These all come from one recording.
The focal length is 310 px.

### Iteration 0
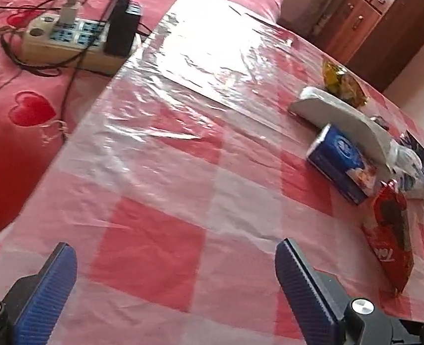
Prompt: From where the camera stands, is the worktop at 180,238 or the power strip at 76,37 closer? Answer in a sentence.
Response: Between the power strip at 76,37 and the worktop at 180,238, the nearer to the camera turns out to be the worktop.

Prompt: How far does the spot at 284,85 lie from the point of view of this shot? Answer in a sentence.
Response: The spot at 284,85 appears at a camera distance of 36.3 cm.

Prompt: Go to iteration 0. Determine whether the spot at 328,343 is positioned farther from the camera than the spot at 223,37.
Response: no


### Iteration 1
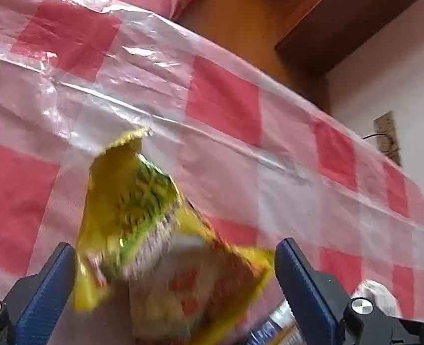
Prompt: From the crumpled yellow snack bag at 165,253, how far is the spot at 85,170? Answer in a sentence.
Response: The actual distance between the crumpled yellow snack bag at 165,253 and the spot at 85,170 is close to 6.3 cm.

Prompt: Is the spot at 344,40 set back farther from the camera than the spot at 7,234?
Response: yes

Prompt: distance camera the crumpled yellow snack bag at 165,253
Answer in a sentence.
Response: The camera is separated from the crumpled yellow snack bag at 165,253 by 10.5 cm.

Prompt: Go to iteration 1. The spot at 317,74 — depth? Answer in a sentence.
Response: The spot at 317,74 lies at roughly 146.9 cm from the camera.

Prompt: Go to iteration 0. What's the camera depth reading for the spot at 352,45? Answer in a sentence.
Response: The spot at 352,45 has a depth from the camera of 156.6 cm.

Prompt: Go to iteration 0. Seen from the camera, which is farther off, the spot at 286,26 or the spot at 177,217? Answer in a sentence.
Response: Between the spot at 286,26 and the spot at 177,217, the object deeper in the scene is the spot at 286,26.

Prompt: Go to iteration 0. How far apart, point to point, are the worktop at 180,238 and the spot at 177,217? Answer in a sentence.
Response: Measured in 3D, the distance from the worktop at 180,238 to the spot at 177,217 is 1.5 cm.

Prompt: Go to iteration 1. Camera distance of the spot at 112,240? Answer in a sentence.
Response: The z-distance from the camera to the spot at 112,240 is 10.4 cm.

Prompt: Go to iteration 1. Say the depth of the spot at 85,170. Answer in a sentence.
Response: The photo places the spot at 85,170 at a depth of 13.8 cm.

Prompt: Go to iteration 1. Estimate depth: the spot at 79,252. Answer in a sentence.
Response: The distance between the lens and the spot at 79,252 is 10.2 cm.

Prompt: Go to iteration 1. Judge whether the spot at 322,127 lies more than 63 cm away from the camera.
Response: no

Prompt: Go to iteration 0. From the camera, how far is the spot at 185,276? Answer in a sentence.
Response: Relative to the camera, the spot at 185,276 sits at a depth of 16.4 cm.

